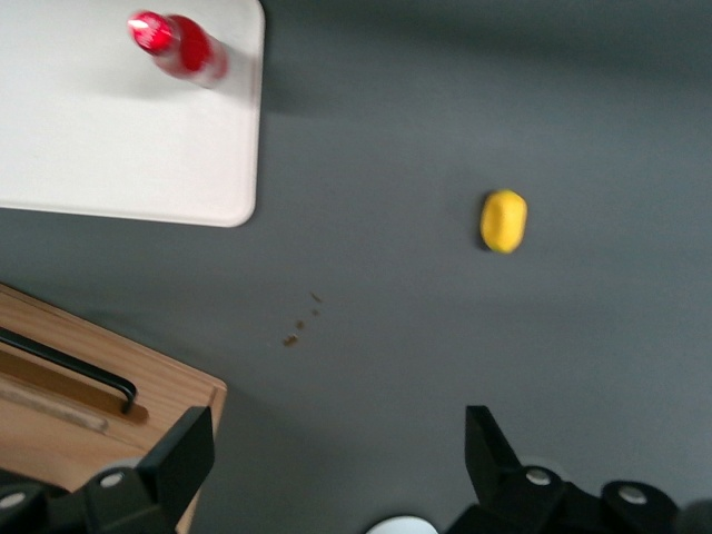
### For this image, determine the depth of the spot at pixel column 265, row 381. Report lengths in inches.
24.3 inches

### Estimate depth: the bottle near column 177, row 43. Report lengths in inches.
13.1 inches

### Checking: how far is the spot at pixel column 340, row 488 from my camera right now? Report lengths in inches.
27.7 inches

### Out of the spot at pixel column 545, row 362 and the spot at pixel column 316, row 108, which one is the farther away?
The spot at pixel column 545, row 362

### If I'm looking through this camera, how far away is the spot at pixel column 378, row 447? Report lengths in inches.
27.0 inches

### Please tell me the depth of the spot at pixel column 162, row 145 as seen from the camera. Report lengths in inches.
19.6 inches

